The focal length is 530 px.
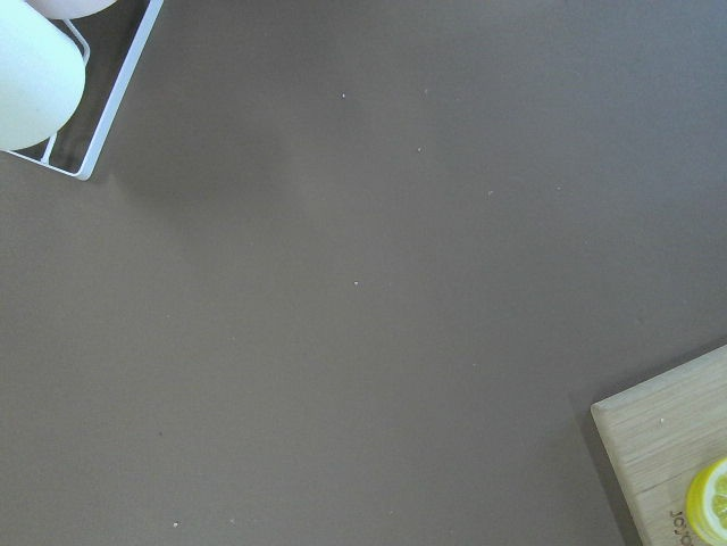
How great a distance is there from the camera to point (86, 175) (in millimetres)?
359

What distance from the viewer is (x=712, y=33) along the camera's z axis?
400 millimetres

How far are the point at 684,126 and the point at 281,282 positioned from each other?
32.1cm

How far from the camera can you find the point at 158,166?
0.366m

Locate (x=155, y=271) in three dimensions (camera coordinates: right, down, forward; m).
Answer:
(-0.143, -0.003, 0.362)

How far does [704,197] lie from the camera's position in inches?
15.46

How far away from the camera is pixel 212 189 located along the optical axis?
1.207ft

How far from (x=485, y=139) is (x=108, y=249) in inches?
10.86

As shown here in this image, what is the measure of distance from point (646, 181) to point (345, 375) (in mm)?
263

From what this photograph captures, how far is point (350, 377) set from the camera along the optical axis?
0.367 metres

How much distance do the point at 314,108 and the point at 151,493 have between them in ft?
0.939

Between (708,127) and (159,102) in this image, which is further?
(708,127)

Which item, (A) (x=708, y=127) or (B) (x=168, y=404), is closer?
(B) (x=168, y=404)

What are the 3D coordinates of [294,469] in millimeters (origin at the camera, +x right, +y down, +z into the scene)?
(-47, 132, 361)

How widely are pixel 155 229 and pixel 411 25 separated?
234 millimetres

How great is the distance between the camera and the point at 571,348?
0.379 metres

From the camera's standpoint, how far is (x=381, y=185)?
0.376 m

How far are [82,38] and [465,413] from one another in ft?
1.198

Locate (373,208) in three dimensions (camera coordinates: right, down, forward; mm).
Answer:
(6, -48, 375)

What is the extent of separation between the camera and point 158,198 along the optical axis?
365 millimetres

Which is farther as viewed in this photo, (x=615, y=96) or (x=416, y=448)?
(x=615, y=96)
